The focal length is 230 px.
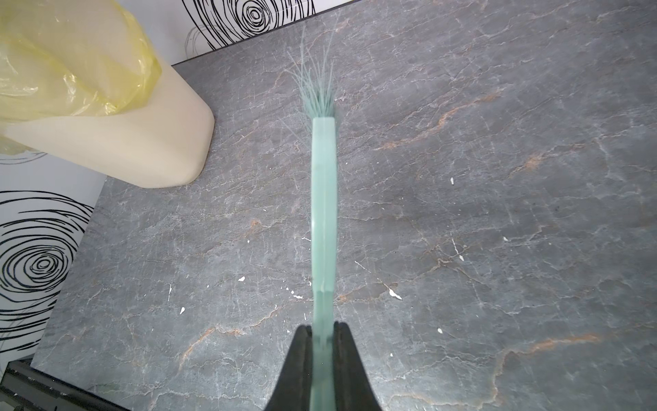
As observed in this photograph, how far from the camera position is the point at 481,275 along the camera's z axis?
0.811ft

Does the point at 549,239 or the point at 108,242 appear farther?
the point at 108,242

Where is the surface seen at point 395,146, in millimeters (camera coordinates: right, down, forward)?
(107, -78, 331)

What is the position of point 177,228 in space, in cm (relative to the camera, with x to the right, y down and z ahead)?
(-27.1, 4.2, 43.4)

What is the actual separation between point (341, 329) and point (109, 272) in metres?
0.581

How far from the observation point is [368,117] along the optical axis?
14.30 inches

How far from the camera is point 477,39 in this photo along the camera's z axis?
0.340 meters

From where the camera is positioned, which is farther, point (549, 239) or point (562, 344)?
point (549, 239)

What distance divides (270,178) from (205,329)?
23.8 cm

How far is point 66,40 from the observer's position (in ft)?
0.851

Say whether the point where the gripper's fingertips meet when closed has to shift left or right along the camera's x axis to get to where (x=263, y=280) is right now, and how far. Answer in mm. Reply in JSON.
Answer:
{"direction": "left", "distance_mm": 83}

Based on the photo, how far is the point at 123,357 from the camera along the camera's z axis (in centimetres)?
38.1

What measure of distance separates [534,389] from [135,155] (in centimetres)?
55.9

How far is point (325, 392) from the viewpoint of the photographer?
0.252 ft

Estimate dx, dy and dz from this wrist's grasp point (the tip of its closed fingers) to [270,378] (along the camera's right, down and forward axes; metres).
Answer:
(-0.063, 0.154, 0.194)

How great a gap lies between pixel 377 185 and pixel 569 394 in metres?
0.257

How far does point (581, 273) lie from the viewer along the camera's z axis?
0.722 ft

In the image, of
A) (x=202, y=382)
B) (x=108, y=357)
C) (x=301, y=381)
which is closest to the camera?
(x=301, y=381)

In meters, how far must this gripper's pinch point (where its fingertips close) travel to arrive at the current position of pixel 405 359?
0.206

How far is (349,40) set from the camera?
1.427 ft

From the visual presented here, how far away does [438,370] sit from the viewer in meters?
0.234

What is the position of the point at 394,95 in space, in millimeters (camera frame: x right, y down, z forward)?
(114, -160, 360)

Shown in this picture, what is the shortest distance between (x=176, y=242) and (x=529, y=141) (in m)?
0.554

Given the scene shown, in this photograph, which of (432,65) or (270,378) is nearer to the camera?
(270,378)

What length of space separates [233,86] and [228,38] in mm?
192

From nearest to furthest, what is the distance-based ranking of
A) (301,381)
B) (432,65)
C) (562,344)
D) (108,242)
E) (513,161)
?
(301,381) → (562,344) → (513,161) → (432,65) → (108,242)

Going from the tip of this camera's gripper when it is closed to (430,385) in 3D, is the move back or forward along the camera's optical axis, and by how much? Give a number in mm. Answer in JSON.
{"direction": "forward", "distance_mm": 138}
